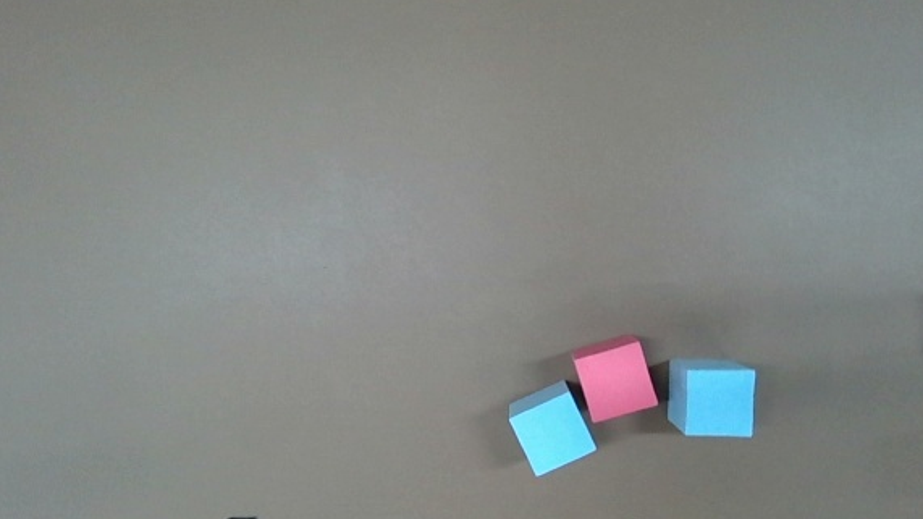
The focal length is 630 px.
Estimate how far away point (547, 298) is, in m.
0.613
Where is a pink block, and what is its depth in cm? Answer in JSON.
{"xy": [613, 371], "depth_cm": 55.6}
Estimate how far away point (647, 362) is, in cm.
61.4
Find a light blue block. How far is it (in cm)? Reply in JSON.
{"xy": [552, 430], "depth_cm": 56.4}
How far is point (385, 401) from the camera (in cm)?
62.9
